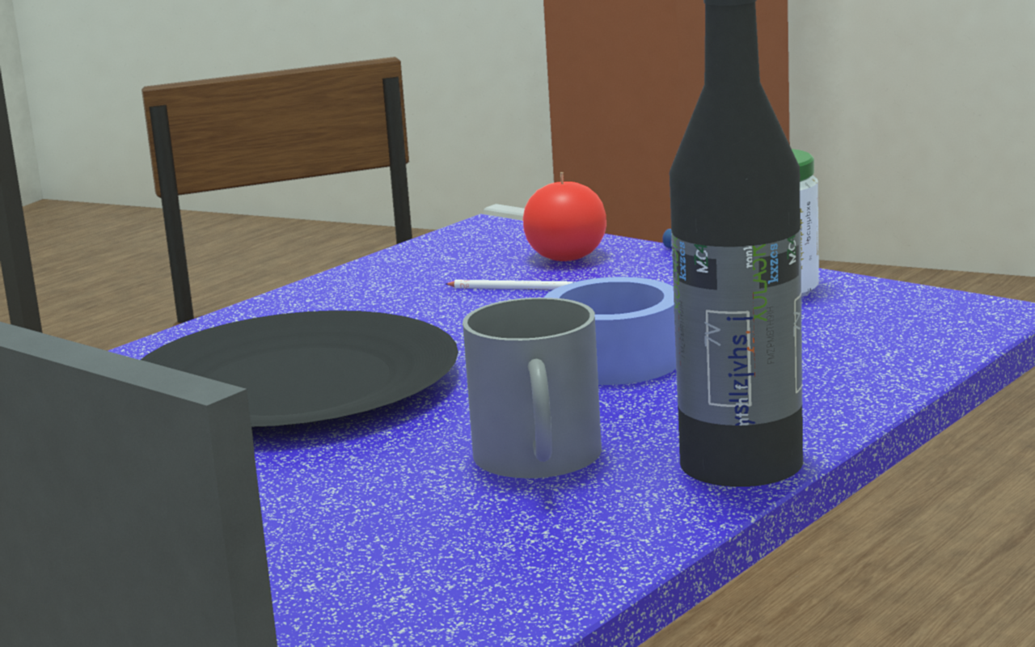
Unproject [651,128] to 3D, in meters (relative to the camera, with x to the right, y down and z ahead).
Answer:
(0.264, -0.385, 3.448)

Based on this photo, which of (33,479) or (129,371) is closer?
(129,371)

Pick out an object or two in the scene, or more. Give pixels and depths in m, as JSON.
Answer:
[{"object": "pen", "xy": [507, 285], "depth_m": 1.446}, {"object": "mug", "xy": [533, 386], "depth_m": 1.032}]

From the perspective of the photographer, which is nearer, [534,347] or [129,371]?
[129,371]

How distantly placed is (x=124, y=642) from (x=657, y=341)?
56.3cm

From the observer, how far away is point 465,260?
1.538 metres

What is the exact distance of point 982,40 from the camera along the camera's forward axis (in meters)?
4.168

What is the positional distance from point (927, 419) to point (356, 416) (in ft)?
1.258

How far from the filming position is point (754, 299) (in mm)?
1011

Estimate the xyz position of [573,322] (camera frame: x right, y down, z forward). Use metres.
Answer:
(0.036, -0.001, 1.119)

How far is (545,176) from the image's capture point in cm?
482.6

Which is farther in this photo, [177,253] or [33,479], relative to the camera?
[177,253]

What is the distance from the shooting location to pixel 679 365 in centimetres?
105.4

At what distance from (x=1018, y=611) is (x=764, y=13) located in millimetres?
1396

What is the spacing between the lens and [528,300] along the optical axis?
112.7cm

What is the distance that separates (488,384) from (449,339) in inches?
8.68

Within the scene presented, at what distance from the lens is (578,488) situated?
1.063 meters

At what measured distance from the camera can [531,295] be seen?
56.29 inches
